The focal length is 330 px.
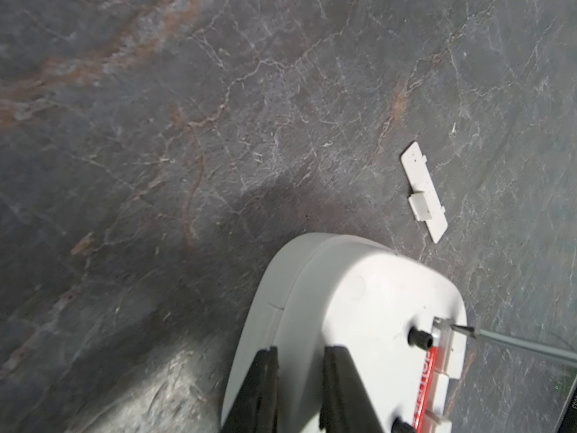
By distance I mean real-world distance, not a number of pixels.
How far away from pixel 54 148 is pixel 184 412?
88 millimetres

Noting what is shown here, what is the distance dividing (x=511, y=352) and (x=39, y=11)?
33.8 cm

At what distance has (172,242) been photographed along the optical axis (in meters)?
0.11

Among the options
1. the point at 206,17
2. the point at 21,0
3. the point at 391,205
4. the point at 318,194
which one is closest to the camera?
the point at 21,0

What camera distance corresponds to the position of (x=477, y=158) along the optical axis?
217 mm

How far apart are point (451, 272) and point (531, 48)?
0.20 metres

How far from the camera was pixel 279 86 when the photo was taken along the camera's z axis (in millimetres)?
126

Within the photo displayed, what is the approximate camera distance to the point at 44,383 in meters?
0.09

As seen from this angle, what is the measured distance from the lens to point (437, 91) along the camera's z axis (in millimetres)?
187

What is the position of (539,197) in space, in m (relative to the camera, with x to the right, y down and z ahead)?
(0.221, -0.017, 0.283)

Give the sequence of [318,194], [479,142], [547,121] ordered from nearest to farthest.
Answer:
1. [318,194]
2. [479,142]
3. [547,121]

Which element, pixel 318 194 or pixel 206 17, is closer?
pixel 206 17

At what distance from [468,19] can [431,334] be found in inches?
7.46

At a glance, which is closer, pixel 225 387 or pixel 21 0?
pixel 21 0

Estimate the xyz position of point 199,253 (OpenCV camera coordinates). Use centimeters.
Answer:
(-3.0, 1.1, 11.4)

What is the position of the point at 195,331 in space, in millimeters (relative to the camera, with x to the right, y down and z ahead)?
(-32, 36, 116)

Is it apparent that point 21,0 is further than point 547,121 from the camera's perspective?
No

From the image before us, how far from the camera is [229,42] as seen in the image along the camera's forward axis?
0.11m

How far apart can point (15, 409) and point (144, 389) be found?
0.103 feet

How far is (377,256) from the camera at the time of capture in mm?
110

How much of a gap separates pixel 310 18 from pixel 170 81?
6.7 centimetres

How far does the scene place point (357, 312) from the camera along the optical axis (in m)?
0.11

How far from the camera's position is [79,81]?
0.09 meters
